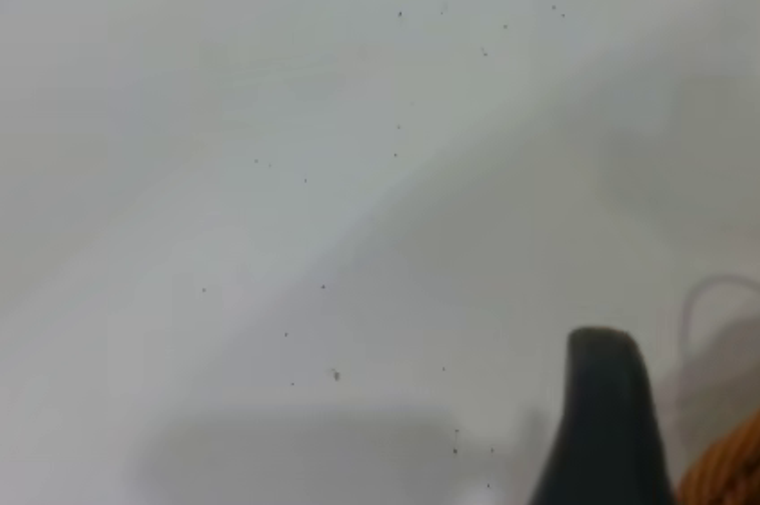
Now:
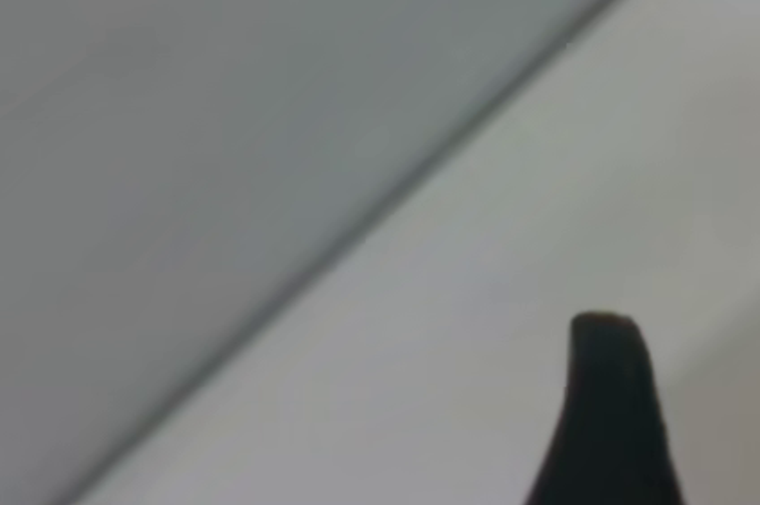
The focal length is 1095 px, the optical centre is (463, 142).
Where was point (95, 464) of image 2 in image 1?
out of view
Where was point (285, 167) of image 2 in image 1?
out of view
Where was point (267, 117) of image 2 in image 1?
out of view
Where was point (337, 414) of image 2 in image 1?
[56, 153]
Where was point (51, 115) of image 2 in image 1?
out of view
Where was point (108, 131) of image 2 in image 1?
out of view
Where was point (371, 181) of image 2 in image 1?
out of view
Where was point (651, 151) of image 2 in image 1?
out of view
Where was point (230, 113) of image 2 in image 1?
out of view
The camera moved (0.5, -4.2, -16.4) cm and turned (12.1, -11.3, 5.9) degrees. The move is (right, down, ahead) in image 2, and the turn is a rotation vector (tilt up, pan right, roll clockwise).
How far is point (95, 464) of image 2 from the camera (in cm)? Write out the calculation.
Match in image 1: out of view, so can't triangulate
Depth ~ 59.3 cm
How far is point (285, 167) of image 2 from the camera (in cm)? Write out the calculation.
Match in image 1: out of view, so can't triangulate
Depth ~ 58.2 cm
